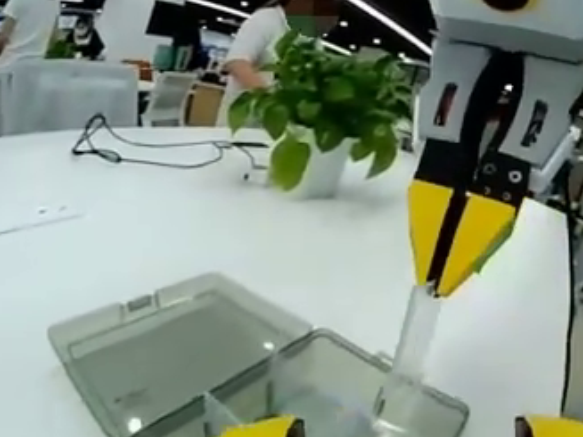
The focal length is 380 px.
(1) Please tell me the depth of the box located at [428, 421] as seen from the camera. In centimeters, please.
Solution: 19.7
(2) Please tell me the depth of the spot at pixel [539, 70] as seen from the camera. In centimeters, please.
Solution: 14.0
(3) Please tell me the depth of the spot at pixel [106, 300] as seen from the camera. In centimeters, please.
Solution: 30.6
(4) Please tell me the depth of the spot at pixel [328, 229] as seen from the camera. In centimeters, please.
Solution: 57.5
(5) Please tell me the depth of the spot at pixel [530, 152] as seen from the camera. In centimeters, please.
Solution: 13.5
